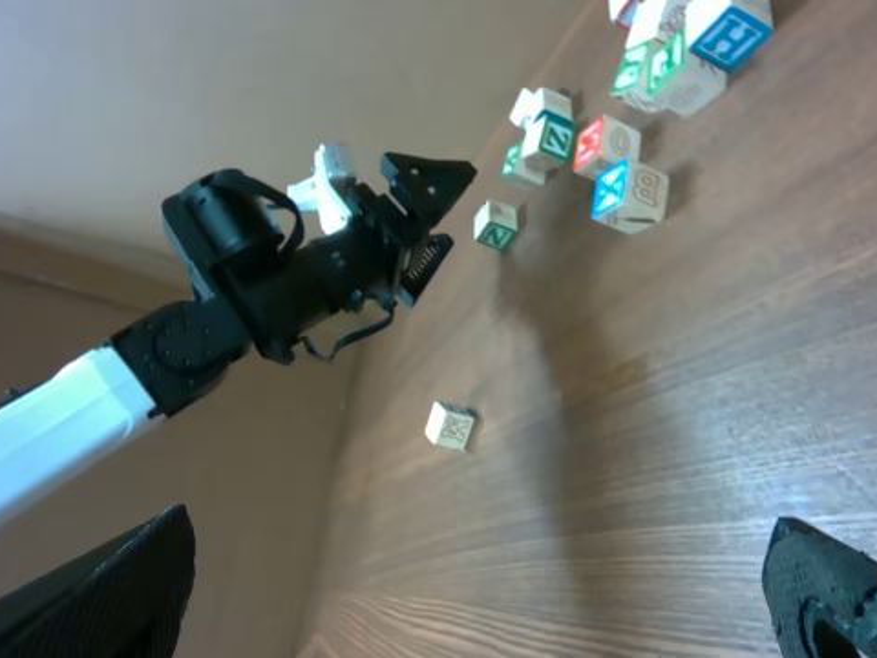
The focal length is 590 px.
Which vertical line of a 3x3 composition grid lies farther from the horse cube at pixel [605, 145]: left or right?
left
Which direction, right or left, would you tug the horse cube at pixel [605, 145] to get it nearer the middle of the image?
left
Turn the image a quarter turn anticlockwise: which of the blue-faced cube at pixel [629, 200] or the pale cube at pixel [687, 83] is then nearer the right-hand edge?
the blue-faced cube
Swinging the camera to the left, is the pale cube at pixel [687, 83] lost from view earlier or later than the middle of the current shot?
earlier
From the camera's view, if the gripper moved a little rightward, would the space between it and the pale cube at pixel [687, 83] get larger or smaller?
smaller
